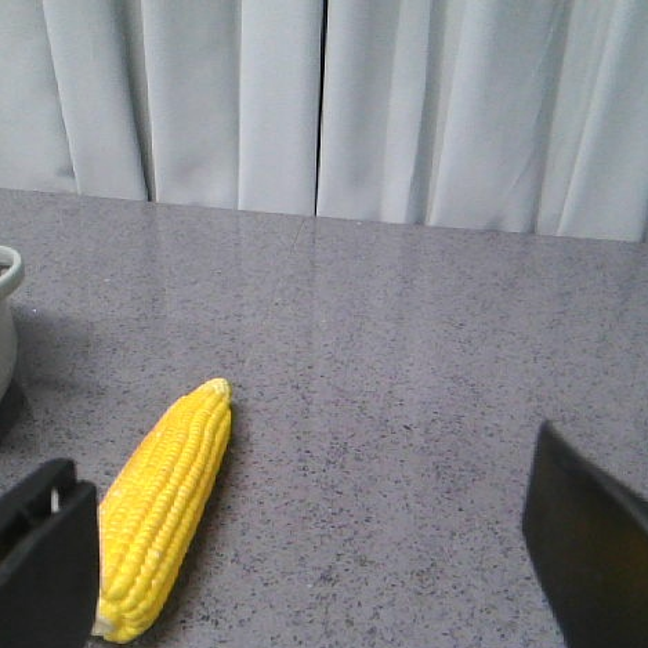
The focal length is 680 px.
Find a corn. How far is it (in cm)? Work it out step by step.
Pixel: (152, 504)
Opposite edges: (110, 487), (197, 522)
Span in the image = √((197 − 110)² + (522 − 487)²) = 94 px
True span ≈ 4.7 cm
Distance from the camera = focal length × true span ÷ span in the image = 680 × 4.7 ÷ 94 = 34.0 cm
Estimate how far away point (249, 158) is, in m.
0.76
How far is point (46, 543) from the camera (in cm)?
9.7
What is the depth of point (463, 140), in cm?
70.8
